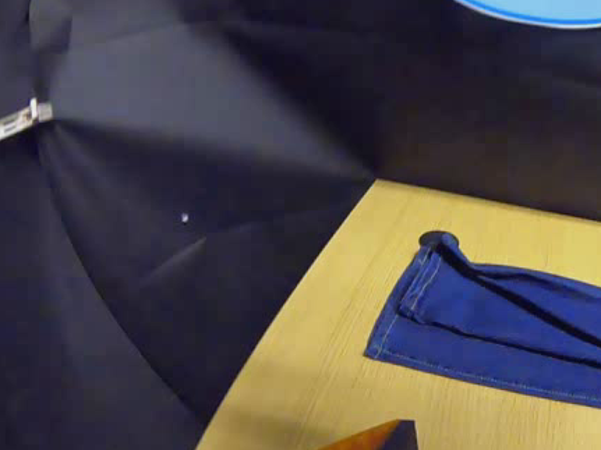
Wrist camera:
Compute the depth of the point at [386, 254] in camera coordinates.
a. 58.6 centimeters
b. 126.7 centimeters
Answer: a
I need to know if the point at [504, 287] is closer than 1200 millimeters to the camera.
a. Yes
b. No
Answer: a
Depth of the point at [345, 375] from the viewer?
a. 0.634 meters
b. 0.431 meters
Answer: b
